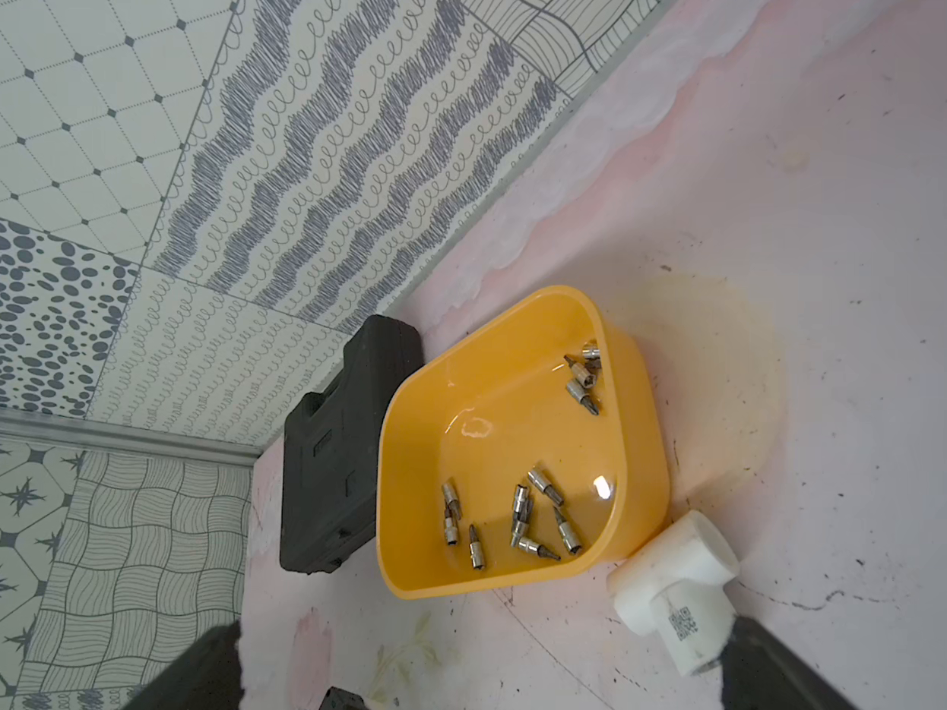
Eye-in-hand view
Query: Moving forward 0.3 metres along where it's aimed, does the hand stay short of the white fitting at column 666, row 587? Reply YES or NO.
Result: NO.
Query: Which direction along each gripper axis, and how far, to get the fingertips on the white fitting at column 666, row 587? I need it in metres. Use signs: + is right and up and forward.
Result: (0.094, -0.121, 0.117)
